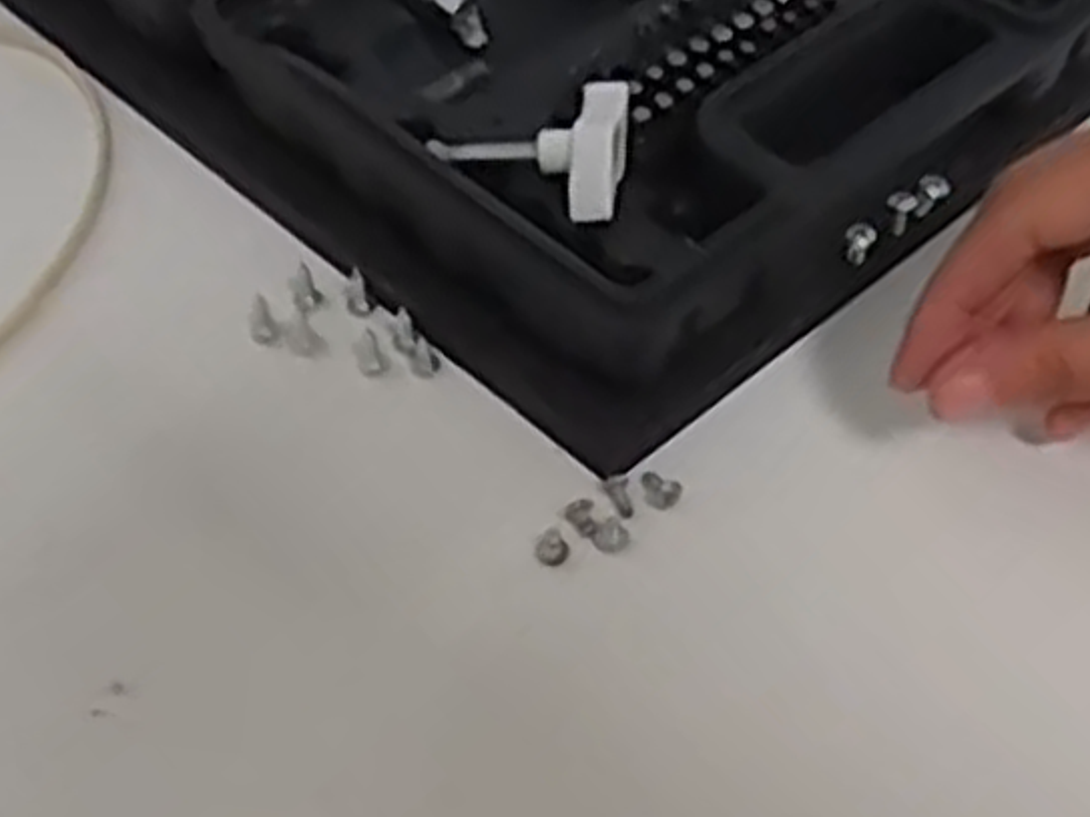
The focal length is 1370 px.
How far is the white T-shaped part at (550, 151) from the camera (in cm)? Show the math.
Edges: (432, 154), (627, 84)
Physical span ≈ 4.9 cm
Span in pixels = √((627 - 432)² + (154 - 84)²) = 207 px
Depth = focal length × physical span / span in pixels = 1370 × 4.9 / 207 = 32.4 cm
